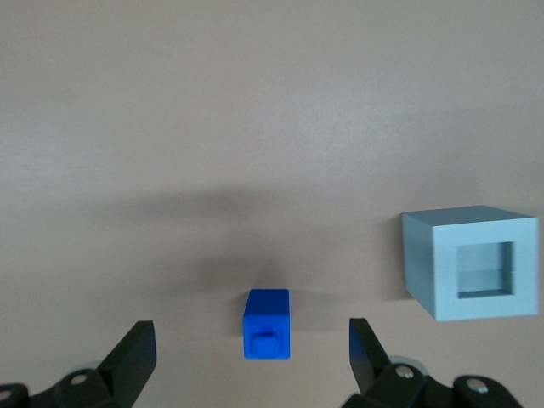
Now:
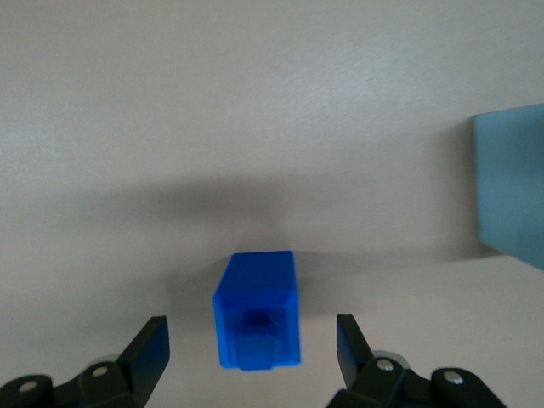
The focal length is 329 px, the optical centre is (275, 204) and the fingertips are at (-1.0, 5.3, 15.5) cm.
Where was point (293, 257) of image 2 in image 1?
[289, 294]
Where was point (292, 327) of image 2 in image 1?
[286, 333]
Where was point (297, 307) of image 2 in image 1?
[288, 323]
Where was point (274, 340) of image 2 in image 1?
[276, 342]
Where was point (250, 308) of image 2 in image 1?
[263, 324]
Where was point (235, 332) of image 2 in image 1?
[254, 336]
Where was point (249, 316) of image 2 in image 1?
[262, 328]
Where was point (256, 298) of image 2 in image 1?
[267, 317]
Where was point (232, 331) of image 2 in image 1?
[253, 336]
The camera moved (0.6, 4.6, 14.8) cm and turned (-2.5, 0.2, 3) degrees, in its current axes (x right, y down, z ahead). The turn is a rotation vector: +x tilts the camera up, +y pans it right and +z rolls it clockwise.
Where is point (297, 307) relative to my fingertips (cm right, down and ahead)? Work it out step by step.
Match in image 1: (288, 323)
Lens distortion: small
Corrected for the turn = (288, 323) rotated by (2.5, -0.2, -3) degrees = (292, 306)
Disparity in x = 292 - 297 = -5 px, too small to triangulate
Depth ≈ 16.9 cm
Right of the camera = (x - centre x) * depth / focal length = (297 - 275) * 16.9 / 329 = 1.1 cm
Down from the camera = (y - centre y) * depth / focal length = (307 - 204) * 16.9 / 329 = 5.3 cm
From the fingertips = (right, down, depth) - fingertips = (1.1, 5.3, 16.9) - (-1.0, 5.3, 15.5) = (2.1, 0.0, 1.4) cm
Between the fingers? maybe
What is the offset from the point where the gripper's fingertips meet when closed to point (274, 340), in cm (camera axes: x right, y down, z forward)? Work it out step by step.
Match in image 1: (276, 342)
Lens distortion: small, but there's too little parallax to triangulate reliably
Depth ≈ 16.6 cm
Right of the camera = (x - centre x) * depth / focal length = (274 - 275) * 16.6 / 329 = -0.1 cm
Down from the camera = (y - centre y) * depth / focal length = (340 - 204) * 16.6 / 329 = 6.9 cm
From the fingertips = (right, down, depth) - fingertips = (-0.1, 6.9, 16.6) - (-1.0, 5.3, 15.5) = (0.9, 1.6, 1.1) cm
Between the fingers? maybe
